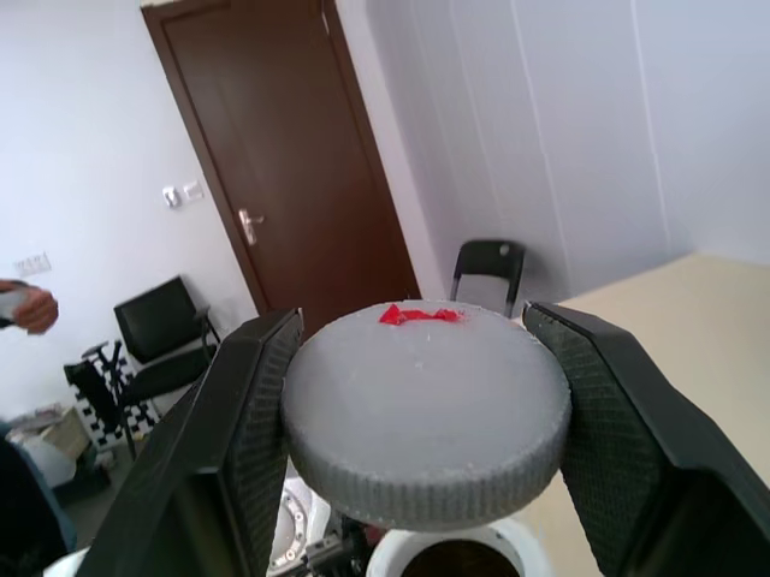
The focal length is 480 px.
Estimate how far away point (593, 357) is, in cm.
7.5
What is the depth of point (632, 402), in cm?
6.4
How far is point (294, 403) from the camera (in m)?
0.08
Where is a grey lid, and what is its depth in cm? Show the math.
Pixel: (426, 426)
Endpoints: (283, 415), (568, 415)
Apparent size = 568 - 283 = 285 px
Real size: about 4.6 cm
Distance from the camera = focal length * real size / apparent size = 480 * 4.6 / 285 = 7.7 cm
